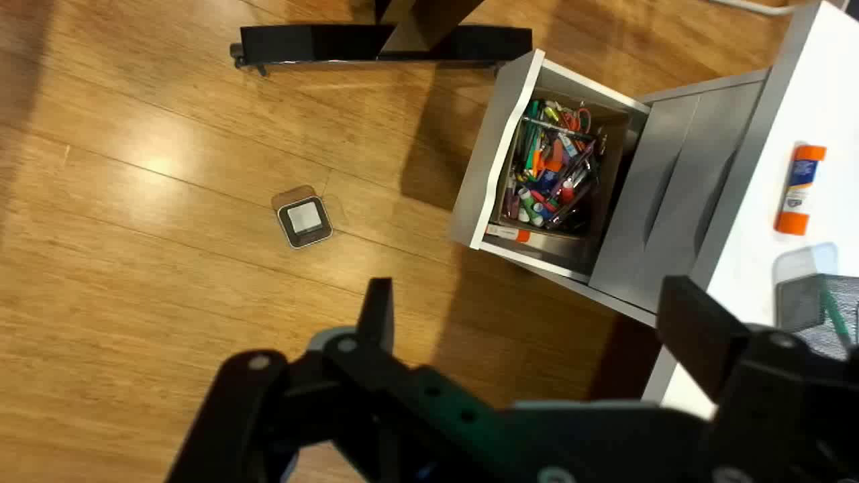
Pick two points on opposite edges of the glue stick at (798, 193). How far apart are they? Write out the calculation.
Real span ≈ 11.0 cm
Opposite edges: (788, 234), (811, 144)
Span in pixels = √((811 − 788)² + (234 − 144)²) = 93 px
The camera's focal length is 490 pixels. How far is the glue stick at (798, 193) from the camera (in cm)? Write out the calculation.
Depth = focal length × real span / span in pixels = 490 × 11.0 / 93 = 58.0 cm
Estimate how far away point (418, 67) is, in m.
1.218
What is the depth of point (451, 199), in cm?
128.2
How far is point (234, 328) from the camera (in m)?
1.198
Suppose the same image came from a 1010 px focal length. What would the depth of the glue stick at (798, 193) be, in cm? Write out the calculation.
Depth = focal length × real span / span in pixels = 1010 × 11.0 / 93 = 119.5 cm
